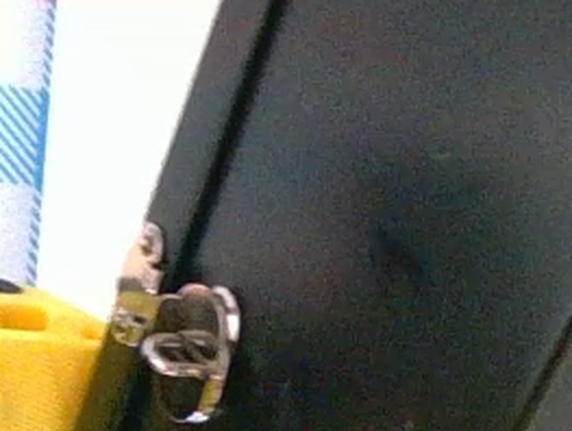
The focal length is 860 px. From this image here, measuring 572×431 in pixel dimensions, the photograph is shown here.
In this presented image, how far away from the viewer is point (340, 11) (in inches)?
4.71

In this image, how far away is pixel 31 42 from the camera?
0.815 meters

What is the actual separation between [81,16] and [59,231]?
0.173m

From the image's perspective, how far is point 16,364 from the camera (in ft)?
0.570

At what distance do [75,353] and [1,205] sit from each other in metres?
0.642

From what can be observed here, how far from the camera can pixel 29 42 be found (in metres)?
0.813

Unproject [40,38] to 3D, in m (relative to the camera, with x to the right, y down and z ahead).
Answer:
(-0.222, -0.163, 0.819)

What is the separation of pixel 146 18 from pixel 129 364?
1.627 ft

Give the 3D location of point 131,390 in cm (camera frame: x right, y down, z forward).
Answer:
(-2.5, 2.9, 14.7)

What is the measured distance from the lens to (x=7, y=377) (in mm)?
174

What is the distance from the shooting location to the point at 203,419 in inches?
5.15

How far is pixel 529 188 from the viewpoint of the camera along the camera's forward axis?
100 mm

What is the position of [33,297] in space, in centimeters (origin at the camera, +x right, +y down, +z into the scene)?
(-5.2, 1.7, 19.0)

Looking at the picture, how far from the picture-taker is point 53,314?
18.4 centimetres

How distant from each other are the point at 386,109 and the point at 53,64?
2.258 ft

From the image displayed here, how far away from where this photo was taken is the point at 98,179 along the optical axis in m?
0.645
